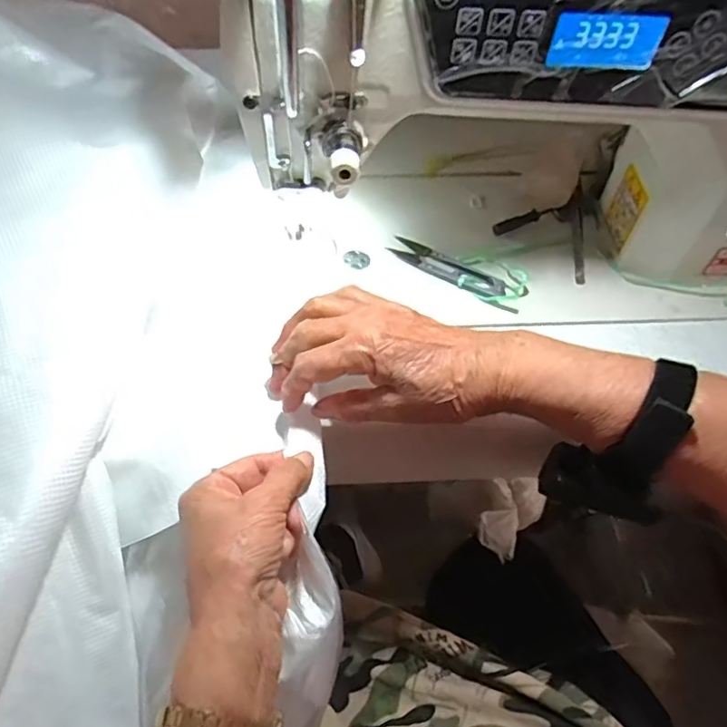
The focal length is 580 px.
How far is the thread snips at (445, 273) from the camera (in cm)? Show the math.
Opposite edges: (389, 248), (517, 313)
Real size ≈ 11.3 cm
Size in pixels = √((517 - 389)² + (313 - 248)²) = 144 px
Depth = focal length × real size / size in pixels = 580 × 11.3 / 144 = 45.5 cm
